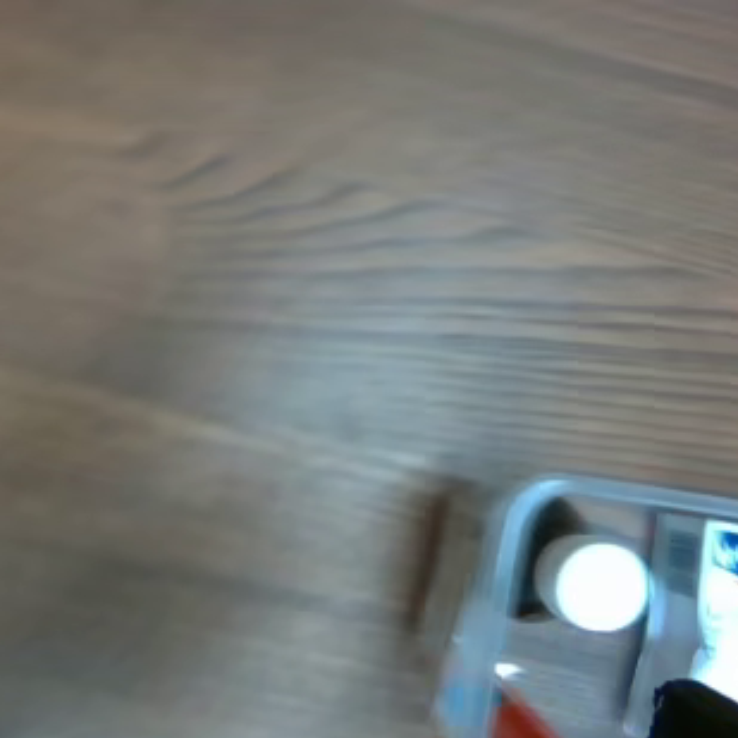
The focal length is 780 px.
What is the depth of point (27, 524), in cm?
35.4
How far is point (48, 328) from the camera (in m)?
0.353
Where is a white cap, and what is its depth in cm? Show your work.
Pixel: (593, 574)
Edge pixels: (536, 583), (648, 583)
Size in the image = 648 − 536 = 112 px
Real size ≈ 3.6 cm
Distance from the camera = focal length × real size ÷ size in the image = 780 × 3.6 ÷ 112 = 25.1 cm
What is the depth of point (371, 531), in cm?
36.6
